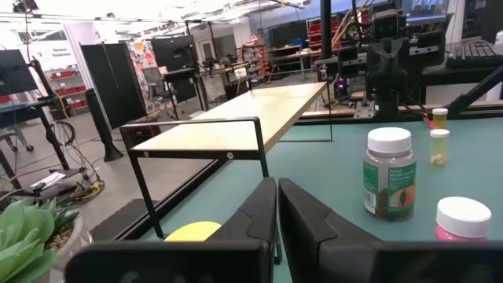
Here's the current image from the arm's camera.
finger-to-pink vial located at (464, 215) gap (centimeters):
22
